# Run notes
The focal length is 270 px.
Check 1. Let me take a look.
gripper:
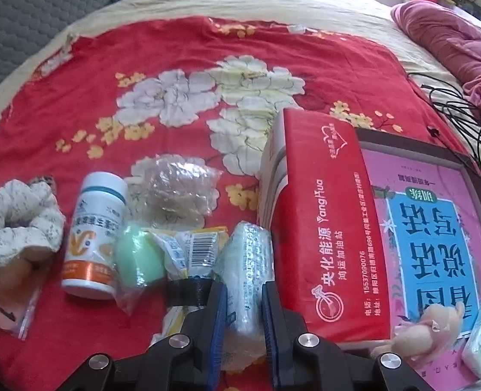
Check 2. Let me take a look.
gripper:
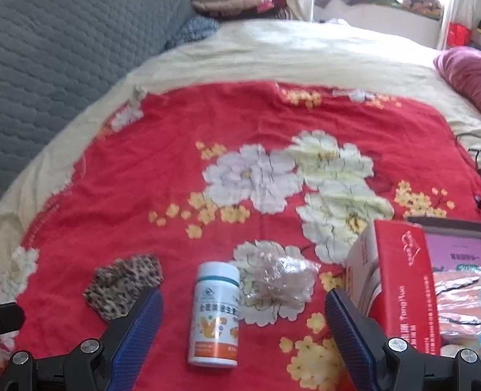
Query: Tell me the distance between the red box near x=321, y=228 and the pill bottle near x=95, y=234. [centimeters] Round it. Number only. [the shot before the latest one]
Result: 17
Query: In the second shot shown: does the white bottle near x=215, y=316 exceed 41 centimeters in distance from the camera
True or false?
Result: False
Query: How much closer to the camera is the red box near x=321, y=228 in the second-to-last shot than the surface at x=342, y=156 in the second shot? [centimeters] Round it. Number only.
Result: 29
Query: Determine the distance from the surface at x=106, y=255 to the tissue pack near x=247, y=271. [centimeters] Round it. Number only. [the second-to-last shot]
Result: 13
